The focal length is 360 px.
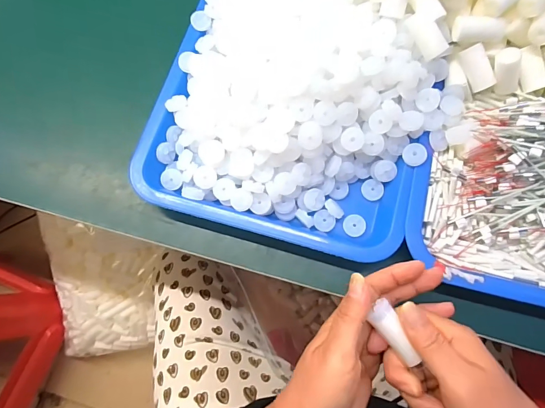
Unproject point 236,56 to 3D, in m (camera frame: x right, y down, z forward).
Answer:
(-0.033, -0.144, 0.349)

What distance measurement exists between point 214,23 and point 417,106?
0.222 m

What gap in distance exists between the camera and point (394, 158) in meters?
0.340

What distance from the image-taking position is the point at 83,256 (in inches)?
34.05

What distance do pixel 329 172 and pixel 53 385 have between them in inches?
43.44

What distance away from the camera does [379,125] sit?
0.320 meters

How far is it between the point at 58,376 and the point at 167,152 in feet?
3.289

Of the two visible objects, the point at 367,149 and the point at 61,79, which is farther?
the point at 61,79

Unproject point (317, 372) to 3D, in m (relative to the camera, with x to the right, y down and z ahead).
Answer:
(0.031, 0.111, 0.235)

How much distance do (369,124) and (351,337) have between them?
0.185 metres

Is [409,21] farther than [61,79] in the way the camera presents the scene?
No

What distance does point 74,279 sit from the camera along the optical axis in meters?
0.876

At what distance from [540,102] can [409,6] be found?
0.149 m

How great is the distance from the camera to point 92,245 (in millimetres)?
847

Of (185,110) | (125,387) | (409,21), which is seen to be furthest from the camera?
(125,387)

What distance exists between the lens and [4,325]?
2.708ft

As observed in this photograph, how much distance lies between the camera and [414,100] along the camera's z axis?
1.049 ft

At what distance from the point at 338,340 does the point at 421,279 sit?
3.37 inches

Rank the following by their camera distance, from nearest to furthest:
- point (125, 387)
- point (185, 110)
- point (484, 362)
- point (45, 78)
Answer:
point (484, 362) < point (185, 110) < point (45, 78) < point (125, 387)

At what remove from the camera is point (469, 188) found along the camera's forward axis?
12.85 inches

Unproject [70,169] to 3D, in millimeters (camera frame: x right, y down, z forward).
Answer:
(-210, -36, 386)

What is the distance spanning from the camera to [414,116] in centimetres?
31.2

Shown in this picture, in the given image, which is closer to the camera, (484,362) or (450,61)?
(484,362)
